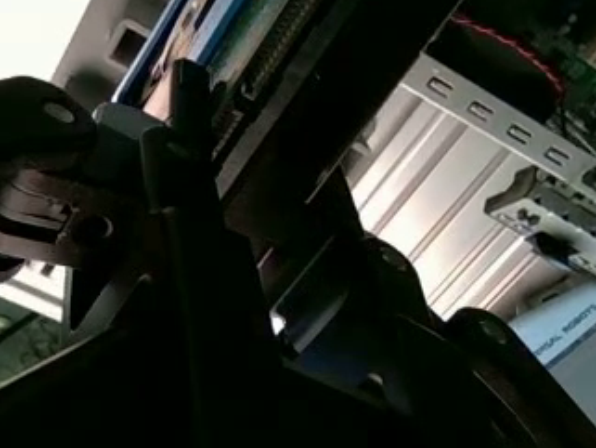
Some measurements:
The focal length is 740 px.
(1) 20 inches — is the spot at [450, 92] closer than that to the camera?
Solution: Yes
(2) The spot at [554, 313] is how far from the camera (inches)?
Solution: Roughly 23.2 inches
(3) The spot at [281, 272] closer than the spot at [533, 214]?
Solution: Yes
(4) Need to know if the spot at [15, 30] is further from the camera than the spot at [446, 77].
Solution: Yes
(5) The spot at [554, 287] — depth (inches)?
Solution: Roughly 24.2 inches
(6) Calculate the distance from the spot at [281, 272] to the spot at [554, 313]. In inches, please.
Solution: Roughly 19.5 inches
